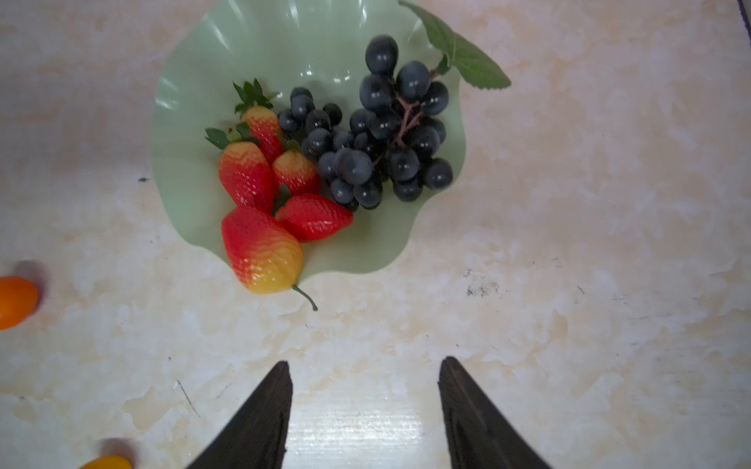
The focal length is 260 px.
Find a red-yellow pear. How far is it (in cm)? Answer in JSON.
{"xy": [262, 251], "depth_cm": 15.7}
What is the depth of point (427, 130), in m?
0.157
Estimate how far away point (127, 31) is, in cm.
28.3
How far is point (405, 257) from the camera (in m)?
0.227
